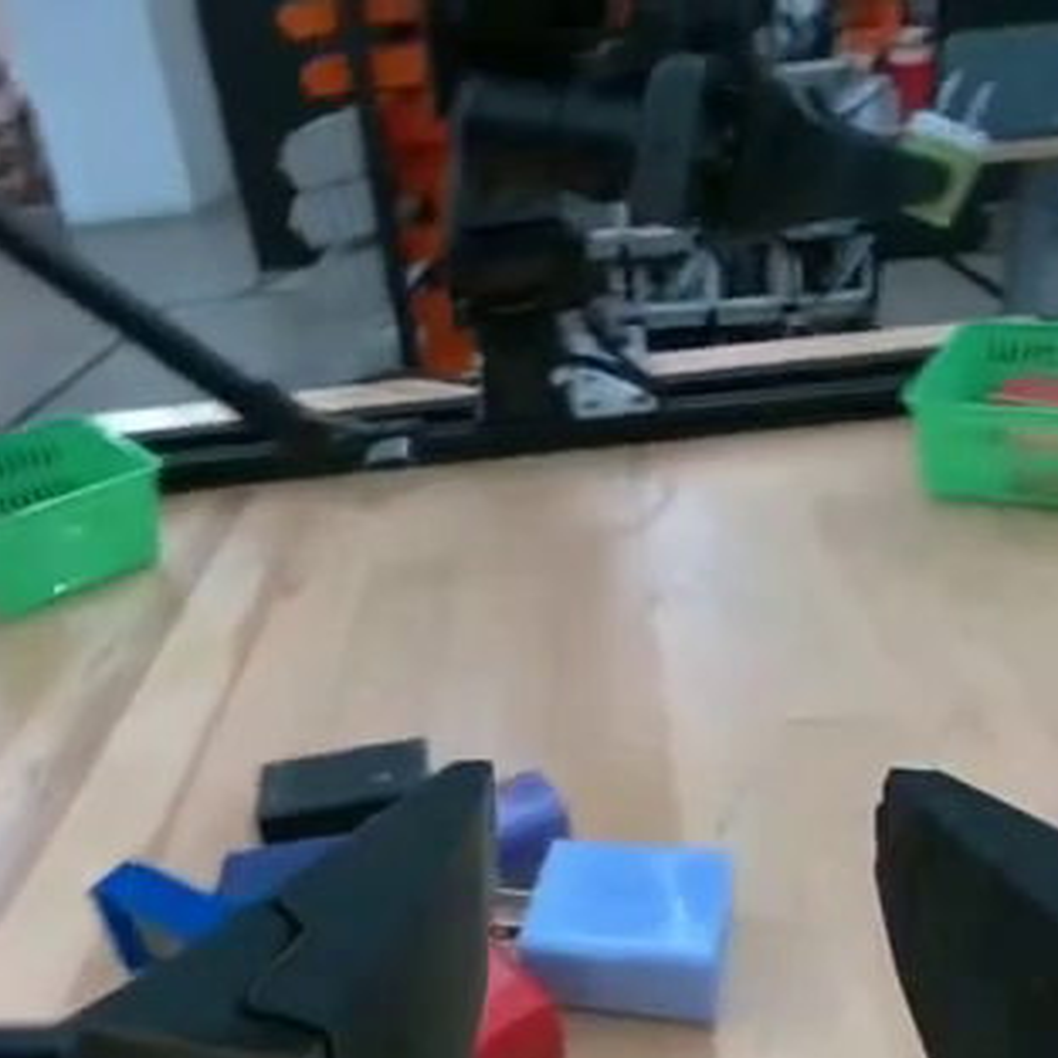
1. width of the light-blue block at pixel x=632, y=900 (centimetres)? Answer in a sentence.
Measured across, the light-blue block at pixel x=632, y=900 comes to 5.7 centimetres.
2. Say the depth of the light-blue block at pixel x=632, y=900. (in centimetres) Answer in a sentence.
From where the picture was taken, the light-blue block at pixel x=632, y=900 is about 31.2 centimetres away.
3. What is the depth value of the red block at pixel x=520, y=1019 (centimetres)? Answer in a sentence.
The distance between the lens and the red block at pixel x=520, y=1019 is 28.2 centimetres.
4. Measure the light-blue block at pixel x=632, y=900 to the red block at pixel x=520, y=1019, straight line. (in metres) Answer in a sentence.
The light-blue block at pixel x=632, y=900 and the red block at pixel x=520, y=1019 are 0.048 metres apart.
